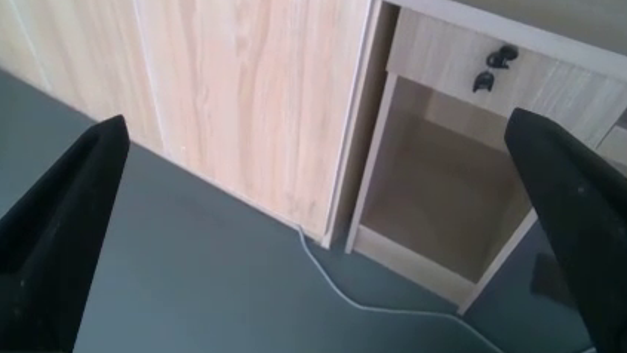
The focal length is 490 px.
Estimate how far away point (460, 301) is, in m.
1.02
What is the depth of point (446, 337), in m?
0.99
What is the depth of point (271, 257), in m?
1.11
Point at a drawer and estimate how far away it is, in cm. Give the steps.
Position in the image: (439, 51)
Opposite edges: (394, 41), (617, 117)
Size in the image = sqrt((617 - 394)^2 + (117 - 41)^2) = 236 px
Actual size: about 28.2 cm
Distance = focal length * actual size / size in the image = 490 * 28.2 / 236 = 58.6 cm
